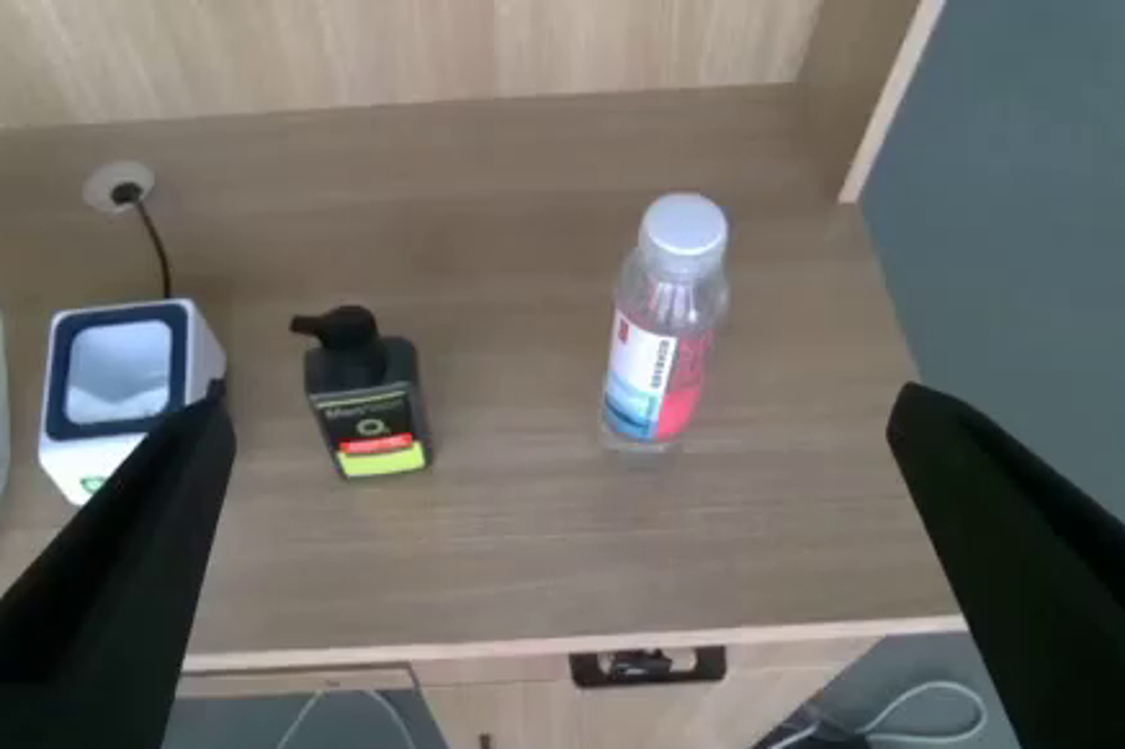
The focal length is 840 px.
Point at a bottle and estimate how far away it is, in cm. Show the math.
Position in the image: (675, 286)
Edge pixels: (613, 316), (718, 328)
Size in pixels = √((718 - 613)² + (328 - 316)²) = 106 px
Real size ≈ 5.4 cm
Depth = focal length · real size / size in pixels = 840 · 5.4 / 106 = 42.8 cm
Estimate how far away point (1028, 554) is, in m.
0.091
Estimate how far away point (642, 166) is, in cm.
68.6
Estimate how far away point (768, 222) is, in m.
0.656
